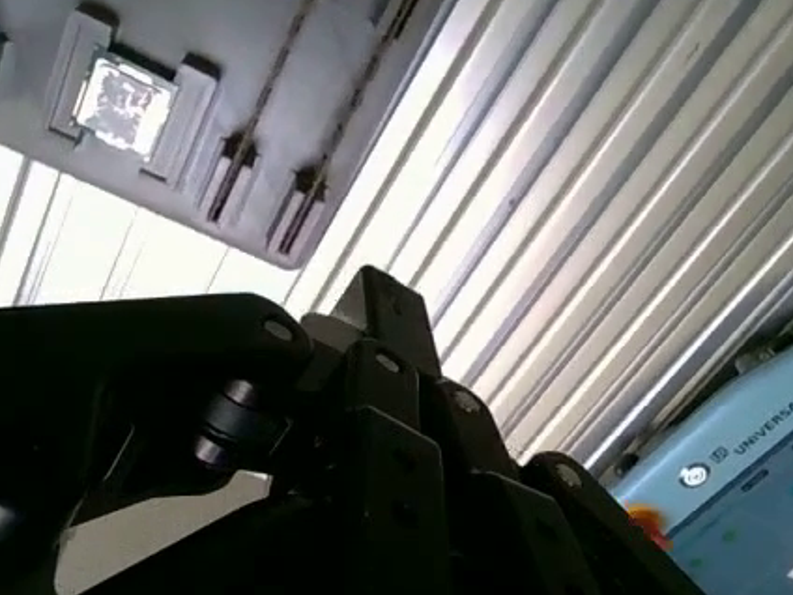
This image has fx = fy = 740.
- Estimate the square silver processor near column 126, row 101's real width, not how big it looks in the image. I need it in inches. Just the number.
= 1.4
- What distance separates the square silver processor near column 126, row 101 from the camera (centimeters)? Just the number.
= 31.8
